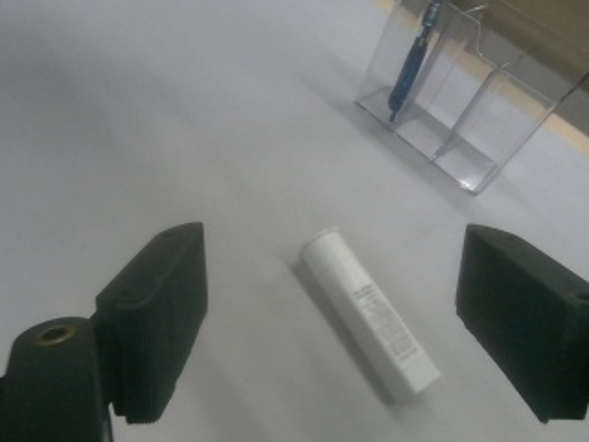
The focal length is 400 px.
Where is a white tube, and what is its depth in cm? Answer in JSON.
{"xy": [372, 314], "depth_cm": 19.0}
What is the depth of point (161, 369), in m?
0.072
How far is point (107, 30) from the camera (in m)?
0.311
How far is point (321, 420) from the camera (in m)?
0.175
